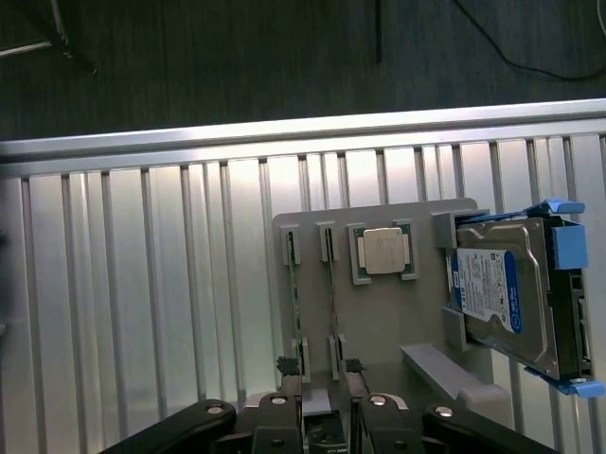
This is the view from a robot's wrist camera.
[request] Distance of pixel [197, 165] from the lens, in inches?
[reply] It's 14.8 inches away.
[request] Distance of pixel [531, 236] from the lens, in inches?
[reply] It's 9.3 inches away.
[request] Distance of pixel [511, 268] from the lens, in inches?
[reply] It's 10.2 inches away.
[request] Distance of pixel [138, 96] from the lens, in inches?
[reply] It's 48.8 inches away.
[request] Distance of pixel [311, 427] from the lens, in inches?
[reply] It's 12.6 inches away.
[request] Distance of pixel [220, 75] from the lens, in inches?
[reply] It's 49.5 inches away.
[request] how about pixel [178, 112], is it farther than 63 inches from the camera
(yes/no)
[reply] No.
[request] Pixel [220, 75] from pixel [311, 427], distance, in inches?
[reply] 47.4 inches
